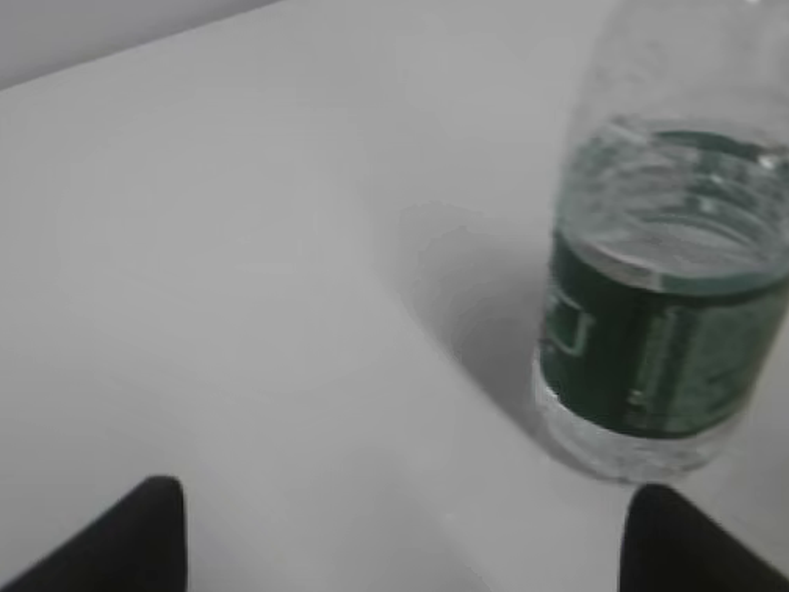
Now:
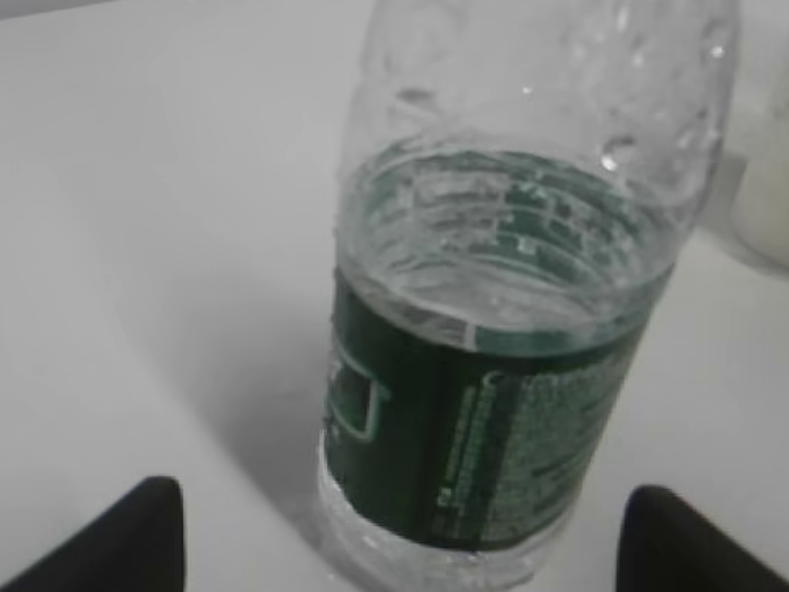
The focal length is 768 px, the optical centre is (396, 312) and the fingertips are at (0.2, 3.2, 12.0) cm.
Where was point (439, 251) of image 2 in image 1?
[635, 212]
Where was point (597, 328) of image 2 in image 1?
[762, 272]
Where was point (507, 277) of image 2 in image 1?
[691, 232]
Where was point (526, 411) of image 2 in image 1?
[702, 334]
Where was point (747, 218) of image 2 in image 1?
out of view
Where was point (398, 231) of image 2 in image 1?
[603, 199]
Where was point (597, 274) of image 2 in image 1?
[768, 227]
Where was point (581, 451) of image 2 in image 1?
[748, 365]
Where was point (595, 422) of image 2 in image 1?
[760, 342]
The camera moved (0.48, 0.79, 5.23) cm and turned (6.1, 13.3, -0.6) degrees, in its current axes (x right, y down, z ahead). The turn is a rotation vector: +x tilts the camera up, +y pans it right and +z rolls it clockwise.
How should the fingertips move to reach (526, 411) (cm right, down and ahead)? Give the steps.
In image 1: (702, 334)
Lens distortion: small, but there's too little parallax to triangulate reliably
Estimated depth: about 12.6 cm
Right of the camera = (x - centre x) * depth / focal length = (526 - 396) * 12.6 / 768 = 2.1 cm
Down from the camera = (y - centre y) * depth / focal length = (411 - 312) * 12.6 / 768 = 1.6 cm
From the fingertips = (right, down, depth) - fingertips = (2.1, 1.6, 12.6) - (0.2, 3.2, 12.0) = (1.9, -1.6, 0.6) cm
Is that point where the fingertips would close? maybe
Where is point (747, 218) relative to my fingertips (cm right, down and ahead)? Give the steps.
In image 1: out of view, so can't triangulate
Estimated depth: about 29.8 cm
Right of the camera = (x - centre x) * depth / focal length = (747 - 396) * 29.8 / 768 = 13.6 cm
Down from the camera = (y - centre y) * depth / focal length = (218 - 312) * 29.8 / 768 = -3.6 cm
From the fingertips = (right, down, depth) - fingertips = (13.6, -3.6, 29.8) - (0.2, 3.2, 12.0) = (13.4, -6.8, 17.8) cm
Is that point where the fingertips would close? no
